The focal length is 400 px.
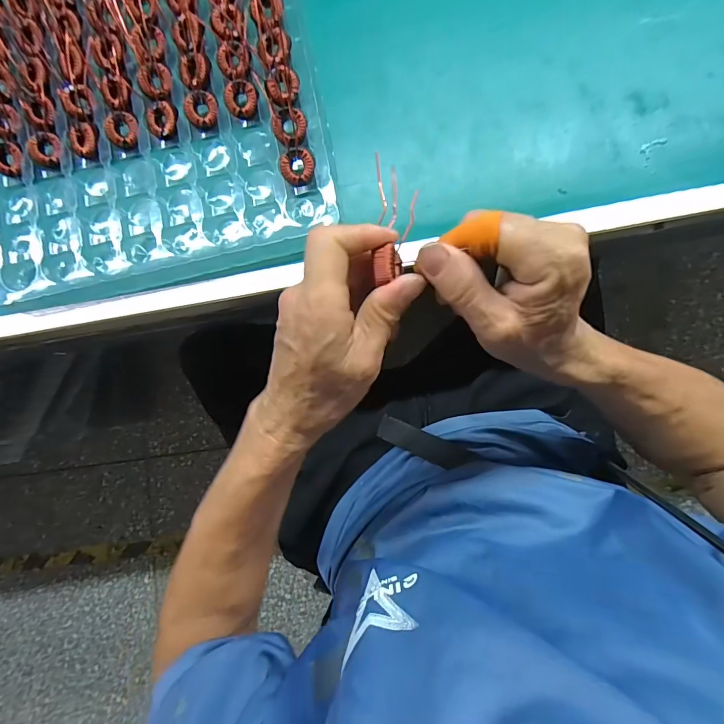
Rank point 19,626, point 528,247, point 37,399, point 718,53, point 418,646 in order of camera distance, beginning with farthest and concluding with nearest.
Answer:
1. point 19,626
2. point 37,399
3. point 718,53
4. point 418,646
5. point 528,247

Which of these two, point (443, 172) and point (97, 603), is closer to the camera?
point (443, 172)

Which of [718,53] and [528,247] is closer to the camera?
[528,247]

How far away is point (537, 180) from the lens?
307mm

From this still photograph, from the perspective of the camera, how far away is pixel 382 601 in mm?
259

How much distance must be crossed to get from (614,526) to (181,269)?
369mm

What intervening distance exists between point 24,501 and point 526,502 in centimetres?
130.4

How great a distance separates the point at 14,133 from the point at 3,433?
60.1cm

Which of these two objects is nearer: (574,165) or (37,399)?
(574,165)

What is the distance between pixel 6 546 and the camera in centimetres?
105.7

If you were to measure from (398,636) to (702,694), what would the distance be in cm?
13.9

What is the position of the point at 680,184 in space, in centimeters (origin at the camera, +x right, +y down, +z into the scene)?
(24.1, -13.5, 30.1)

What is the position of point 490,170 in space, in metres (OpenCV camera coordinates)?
(0.101, -0.150, 0.312)

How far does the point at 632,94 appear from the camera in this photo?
306 mm

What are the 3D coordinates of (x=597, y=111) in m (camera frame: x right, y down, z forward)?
(0.183, -0.194, 0.308)

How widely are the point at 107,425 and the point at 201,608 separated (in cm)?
90.8

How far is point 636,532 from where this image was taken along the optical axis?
0.254 meters

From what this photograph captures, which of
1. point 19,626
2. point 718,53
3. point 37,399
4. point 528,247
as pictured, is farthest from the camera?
point 19,626

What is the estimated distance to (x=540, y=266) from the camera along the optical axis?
0.190m

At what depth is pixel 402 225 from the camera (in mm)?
309

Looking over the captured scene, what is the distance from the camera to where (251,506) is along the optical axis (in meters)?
0.250

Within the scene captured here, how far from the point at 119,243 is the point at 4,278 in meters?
0.099

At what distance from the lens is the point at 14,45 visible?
0.338 meters
